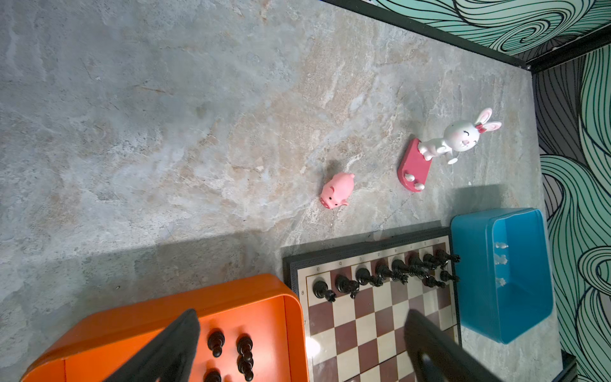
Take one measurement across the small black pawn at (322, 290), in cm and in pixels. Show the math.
Actual span ≈ 2.9 cm
Opposite edges: (314, 282), (332, 302)
Span in pixels = √((332 - 314)² + (302 - 282)²) = 27 px
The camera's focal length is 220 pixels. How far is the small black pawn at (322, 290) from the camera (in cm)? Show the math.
Depth = focal length · actual span / span in pixels = 220 · 2.9 / 27 = 23.6 cm
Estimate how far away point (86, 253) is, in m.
0.178
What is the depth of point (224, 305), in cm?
17.1
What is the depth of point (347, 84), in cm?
30.1
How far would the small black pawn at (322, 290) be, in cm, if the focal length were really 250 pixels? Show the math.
Depth = focal length · actual span / span in pixels = 250 · 2.9 / 27 = 26.9 cm
